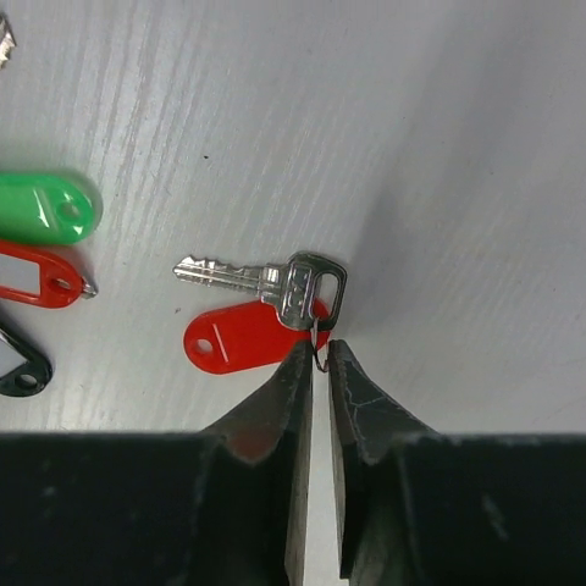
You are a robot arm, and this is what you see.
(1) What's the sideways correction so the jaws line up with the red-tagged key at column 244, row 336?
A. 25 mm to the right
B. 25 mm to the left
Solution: B
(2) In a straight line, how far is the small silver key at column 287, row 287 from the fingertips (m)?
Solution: 0.022 m
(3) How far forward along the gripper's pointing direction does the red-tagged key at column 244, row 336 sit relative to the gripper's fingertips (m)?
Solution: 0.006 m
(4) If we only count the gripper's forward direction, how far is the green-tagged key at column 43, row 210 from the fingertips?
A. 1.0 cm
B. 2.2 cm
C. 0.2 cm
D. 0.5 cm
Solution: B
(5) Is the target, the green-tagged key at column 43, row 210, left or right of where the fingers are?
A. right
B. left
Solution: B
